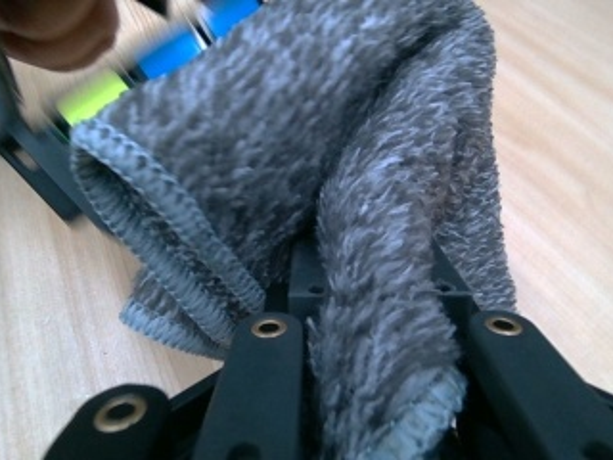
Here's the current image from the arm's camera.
What's the range from the camera to the fuzzy grey knit cloth at x=341, y=163? roughly 9 cm
How far back from the lens is the surface at x=376, y=50? roughly 9 cm
